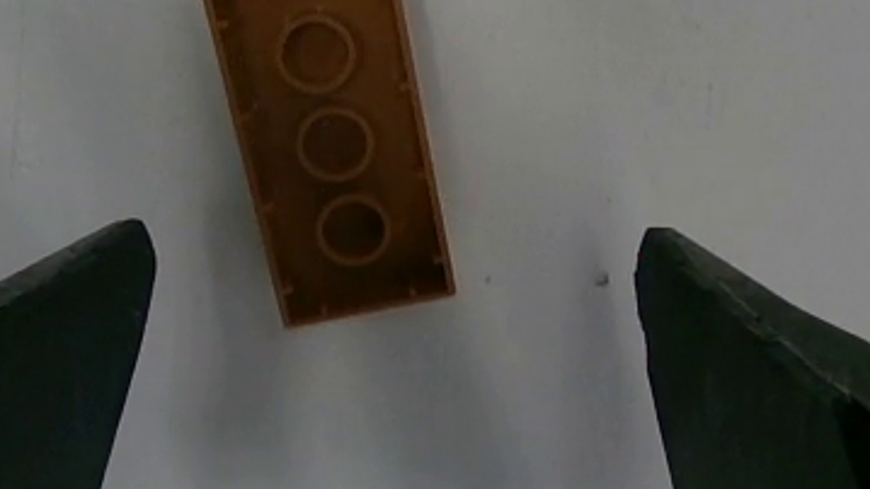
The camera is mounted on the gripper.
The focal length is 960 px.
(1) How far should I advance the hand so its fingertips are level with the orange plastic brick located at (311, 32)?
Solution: 3.2 centimeters
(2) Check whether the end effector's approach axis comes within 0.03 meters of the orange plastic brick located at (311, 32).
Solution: yep
